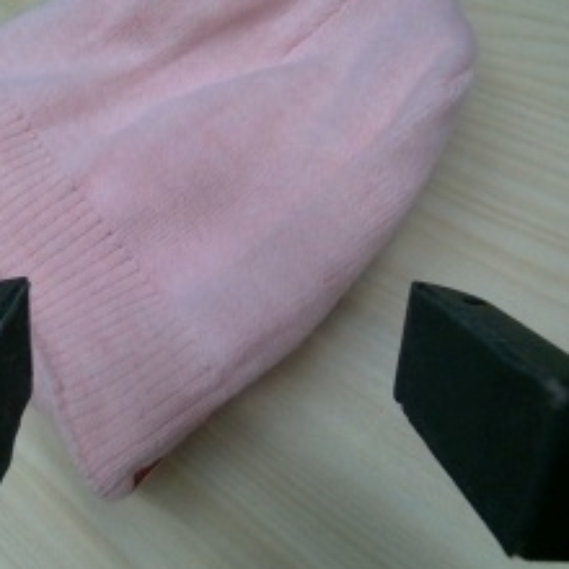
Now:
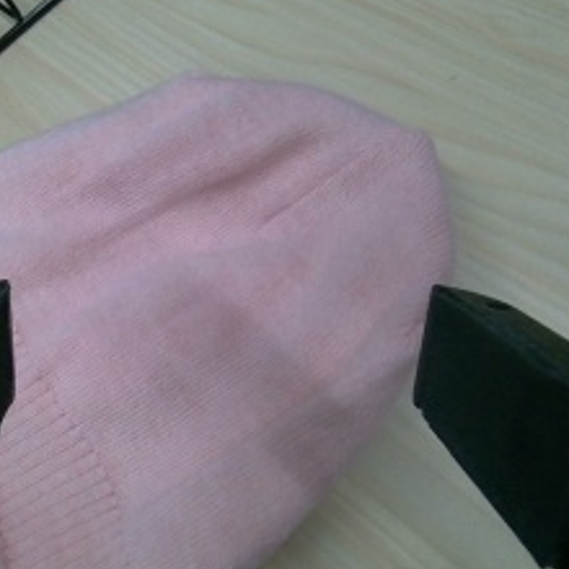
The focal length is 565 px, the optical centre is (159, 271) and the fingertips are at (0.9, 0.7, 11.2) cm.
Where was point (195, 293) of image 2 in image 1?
[227, 99]
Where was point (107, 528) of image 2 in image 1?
[154, 319]
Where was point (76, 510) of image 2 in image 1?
[119, 308]
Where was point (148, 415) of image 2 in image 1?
[189, 214]
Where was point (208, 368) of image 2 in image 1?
[246, 163]
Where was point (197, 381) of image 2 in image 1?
[237, 176]
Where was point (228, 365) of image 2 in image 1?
[266, 159]
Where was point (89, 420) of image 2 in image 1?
[126, 224]
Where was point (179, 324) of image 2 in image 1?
[216, 125]
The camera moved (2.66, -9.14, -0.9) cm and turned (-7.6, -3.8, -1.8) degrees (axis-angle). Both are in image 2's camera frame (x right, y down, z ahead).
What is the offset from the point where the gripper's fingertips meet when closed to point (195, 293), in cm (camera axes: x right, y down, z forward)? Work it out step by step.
In image 1: (227, 99)
Lens distortion: small
Without the rotation = (227, 99) rotated by (7.6, 3.8, 1.8) degrees = (277, 14)
Shift in y = 14 − 293 = -279 px
Pixels from centre = 14 − 271 = -257 px
Depth = (focal length × move down − pixels from centre × move ahead) ÷ shift = (565 × (-9.14) − (-257) × (-0.9)) ÷ (-279) = (-5164.1 − 231.3) ÷ (-279) = -5395.4 ÷ (-279) = 19.3 cm
Right of the camera = (x − centre x) × depth ÷ focal length = (195 − 159) × 19.3 ÷ 565 = 1.2 cm
Down from the camera = (y − centre y) × depth ÷ focal length = (293 − 271) × 19.3 ÷ 565 = 0.8 cm
Offset = (right, down, depth) − fingertips = (1.2, 0.8, 19.3) − (0.9, 0.7, 11.2) = (0.3, 0.1, 8.1) cm
Between the fingers? no
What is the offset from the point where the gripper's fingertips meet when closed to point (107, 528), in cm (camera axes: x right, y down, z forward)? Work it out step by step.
In image 1: (154, 319)
Lens distortion: small
Without the rotation = (154, 319) rotated by (7.6, 3.8, 1.8) degrees = (191, 244)
Shift in y = 244 − 528 = -284 px
Pixels from centre = 244 − 271 = -27 px
Depth = (focal length × move down − pixels from centre × move ahead) ÷ shift = (565 × (-9.14) − (-27) × (-0.9)) ÷ (-284) = (-5164.1 − 24.3) ÷ (-284) = -5188.4 ÷ (-284) = 18.3 cm
Right of the camera = (x − centre x) × depth ÷ focal length = (107 − 159) × 18.3 ÷ 565 = -1.7 cm
Down from the camera = (y − centre y) × depth ÷ focal length = (528 − 271) × 18.3 ÷ 565 = 8.3 cm
Offset = (right, down, depth) − fingertips = (-1.7, 8.3, 18.3) − (0.9, 0.7, 11.2) = (-2.6, 7.6, 7.1) cm
Between the fingers? no
